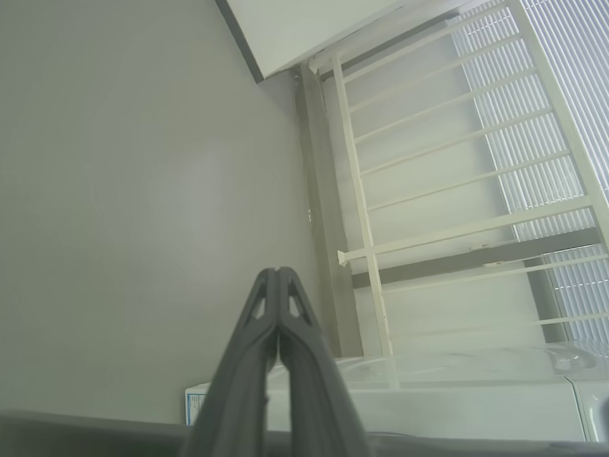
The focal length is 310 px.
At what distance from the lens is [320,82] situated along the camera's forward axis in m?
1.404

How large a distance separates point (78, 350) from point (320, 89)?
1330 mm

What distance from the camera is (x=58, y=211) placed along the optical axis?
20.07 inches

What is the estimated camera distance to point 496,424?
36.0 centimetres

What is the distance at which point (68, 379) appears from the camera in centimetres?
46.3

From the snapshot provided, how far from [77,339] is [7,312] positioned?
0.367ft

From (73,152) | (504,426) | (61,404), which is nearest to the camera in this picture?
(504,426)

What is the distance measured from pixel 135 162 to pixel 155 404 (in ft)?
1.673

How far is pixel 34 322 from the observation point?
443 millimetres

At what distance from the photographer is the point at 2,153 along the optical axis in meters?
0.455

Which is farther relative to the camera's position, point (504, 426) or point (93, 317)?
point (93, 317)

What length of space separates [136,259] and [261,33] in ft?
3.052

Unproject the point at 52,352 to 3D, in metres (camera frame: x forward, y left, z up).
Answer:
(0.453, 0.398, -0.198)

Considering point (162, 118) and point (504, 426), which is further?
point (162, 118)

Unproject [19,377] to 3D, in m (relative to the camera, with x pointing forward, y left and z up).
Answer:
(0.410, 0.416, -0.220)

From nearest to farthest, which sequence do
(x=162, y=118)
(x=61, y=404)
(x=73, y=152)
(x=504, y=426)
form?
(x=504, y=426) → (x=61, y=404) → (x=73, y=152) → (x=162, y=118)

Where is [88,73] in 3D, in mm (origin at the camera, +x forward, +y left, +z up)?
(625, 475, 340)

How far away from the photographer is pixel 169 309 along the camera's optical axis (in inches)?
25.74

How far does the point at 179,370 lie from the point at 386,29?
1.381 m

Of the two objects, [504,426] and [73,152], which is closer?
[504,426]

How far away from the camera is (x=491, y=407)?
0.368m

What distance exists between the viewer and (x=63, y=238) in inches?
20.01

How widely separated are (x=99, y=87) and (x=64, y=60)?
79 millimetres
